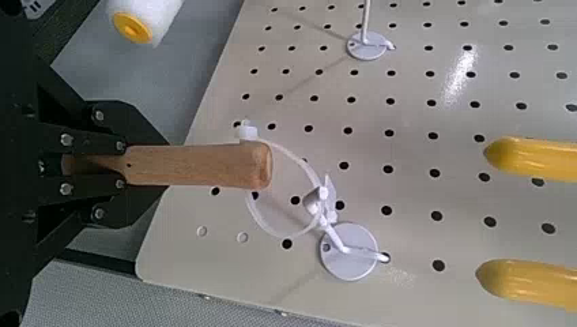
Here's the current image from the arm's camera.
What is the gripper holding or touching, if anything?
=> The black gripper is holding a wooden handle.
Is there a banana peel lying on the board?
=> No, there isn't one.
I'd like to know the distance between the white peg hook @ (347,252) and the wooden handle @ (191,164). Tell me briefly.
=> Roughly 0.107 meters in a straight line.
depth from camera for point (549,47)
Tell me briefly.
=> About 0.222 meters.
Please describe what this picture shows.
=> A black gripper holds a wooden handle with a clear loop near a white hook on a pale pegboard, with two yellow objects at the right edge.
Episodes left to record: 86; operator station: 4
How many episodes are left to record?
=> 86 episodes
